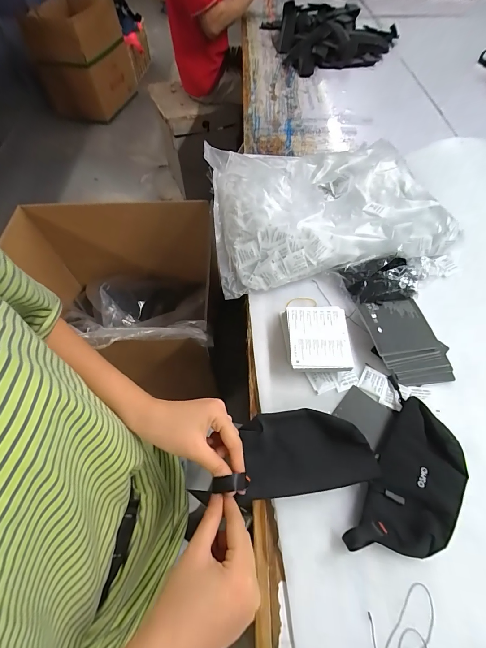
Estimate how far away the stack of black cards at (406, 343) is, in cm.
48.7
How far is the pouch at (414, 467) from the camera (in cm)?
39.2
